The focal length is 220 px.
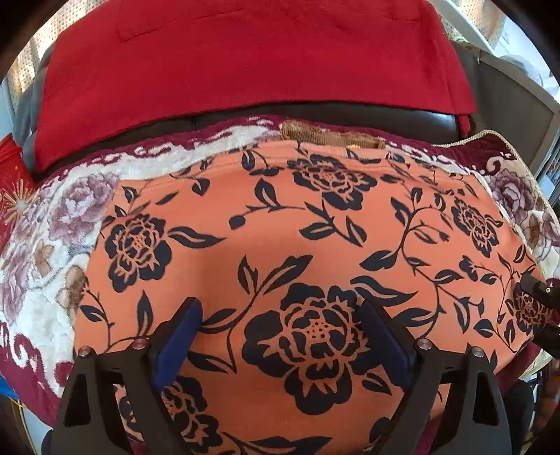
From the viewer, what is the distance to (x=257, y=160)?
0.595 feet

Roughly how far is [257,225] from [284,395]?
0.10m

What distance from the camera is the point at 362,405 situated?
0.08 metres

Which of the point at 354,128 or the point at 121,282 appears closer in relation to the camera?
the point at 121,282

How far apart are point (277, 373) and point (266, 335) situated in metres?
0.02

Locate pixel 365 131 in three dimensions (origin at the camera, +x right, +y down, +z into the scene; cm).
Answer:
(15.0, -18.2, 31.4)

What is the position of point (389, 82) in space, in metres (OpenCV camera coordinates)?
(0.229, -0.322, 0.312)

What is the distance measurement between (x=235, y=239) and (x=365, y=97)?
38.8 cm

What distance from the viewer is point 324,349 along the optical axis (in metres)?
0.10

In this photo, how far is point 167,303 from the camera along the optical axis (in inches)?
4.68

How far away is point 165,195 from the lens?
0.575 ft

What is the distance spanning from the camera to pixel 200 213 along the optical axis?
152 mm

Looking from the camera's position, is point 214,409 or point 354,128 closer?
point 214,409

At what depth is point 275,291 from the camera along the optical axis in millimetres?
115

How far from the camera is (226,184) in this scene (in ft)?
0.54

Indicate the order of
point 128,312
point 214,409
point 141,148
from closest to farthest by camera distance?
point 214,409 → point 128,312 → point 141,148

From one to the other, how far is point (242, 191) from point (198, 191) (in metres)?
0.04

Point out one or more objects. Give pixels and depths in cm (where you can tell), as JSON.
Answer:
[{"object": "plush floral blanket", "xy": [46, 245]}, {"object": "red patterned box", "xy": [11, 182]}, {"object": "red cushion", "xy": [244, 52]}, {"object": "dark leather sofa", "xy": [420, 120], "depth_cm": 34.9}, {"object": "tan waistband", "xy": [333, 134], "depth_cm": 22.0}]
